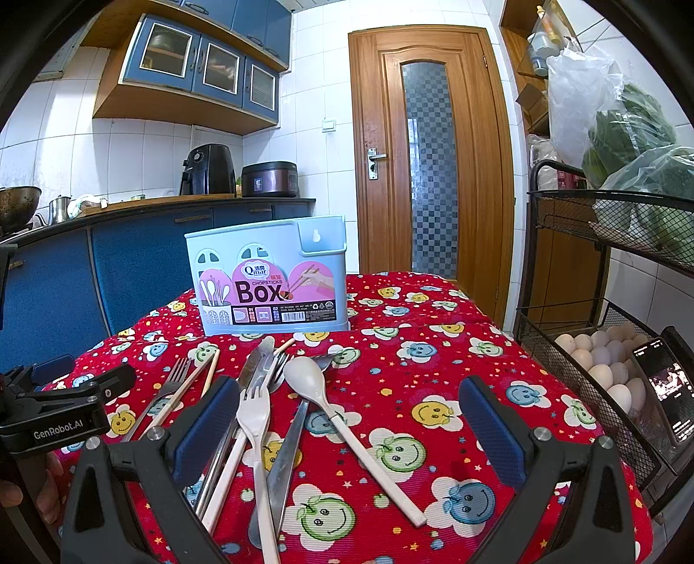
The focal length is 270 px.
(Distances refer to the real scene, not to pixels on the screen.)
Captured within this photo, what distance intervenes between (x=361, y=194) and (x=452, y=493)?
144.4 centimetres

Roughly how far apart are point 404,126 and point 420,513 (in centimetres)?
152.5

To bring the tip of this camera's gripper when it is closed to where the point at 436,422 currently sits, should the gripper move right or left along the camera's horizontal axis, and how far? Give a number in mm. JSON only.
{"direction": "right", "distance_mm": 58}

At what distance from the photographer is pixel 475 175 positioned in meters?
1.166

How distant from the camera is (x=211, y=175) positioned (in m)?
0.941

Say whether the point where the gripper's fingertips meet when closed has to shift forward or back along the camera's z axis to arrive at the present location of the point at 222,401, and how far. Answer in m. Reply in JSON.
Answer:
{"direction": "back", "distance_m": 0.040}

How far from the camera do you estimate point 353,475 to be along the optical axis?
12.6cm

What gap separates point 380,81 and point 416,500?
1.678 m

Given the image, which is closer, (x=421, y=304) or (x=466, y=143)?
(x=421, y=304)

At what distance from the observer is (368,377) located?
218 mm

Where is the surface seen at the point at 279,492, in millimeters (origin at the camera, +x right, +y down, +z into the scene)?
(-37, 103, 113)

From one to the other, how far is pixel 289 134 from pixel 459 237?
1.188 meters

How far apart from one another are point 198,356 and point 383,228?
1.294 m

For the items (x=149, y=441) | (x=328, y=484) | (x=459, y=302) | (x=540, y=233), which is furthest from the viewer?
(x=540, y=233)

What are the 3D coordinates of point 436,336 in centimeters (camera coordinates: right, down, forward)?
(9.3, 3.7, 26.8)

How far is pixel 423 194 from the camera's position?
1.291 metres

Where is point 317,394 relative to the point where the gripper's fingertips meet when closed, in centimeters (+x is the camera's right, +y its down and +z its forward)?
(-2.2, 2.9, 5.0)

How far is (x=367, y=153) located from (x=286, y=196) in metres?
0.498

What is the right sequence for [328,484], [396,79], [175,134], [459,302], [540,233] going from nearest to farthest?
[328,484] < [459,302] < [540,233] < [175,134] < [396,79]

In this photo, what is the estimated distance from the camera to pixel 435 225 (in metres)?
1.329

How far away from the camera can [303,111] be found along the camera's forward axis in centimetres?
131.7

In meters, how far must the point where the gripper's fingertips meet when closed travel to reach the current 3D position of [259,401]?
0.087

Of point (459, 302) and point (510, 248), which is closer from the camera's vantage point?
point (459, 302)

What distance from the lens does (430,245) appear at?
1370mm

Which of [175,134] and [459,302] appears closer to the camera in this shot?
[459,302]

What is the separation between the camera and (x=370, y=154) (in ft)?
4.222

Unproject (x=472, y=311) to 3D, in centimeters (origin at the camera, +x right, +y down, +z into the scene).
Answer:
(18.1, 1.5, 36.0)
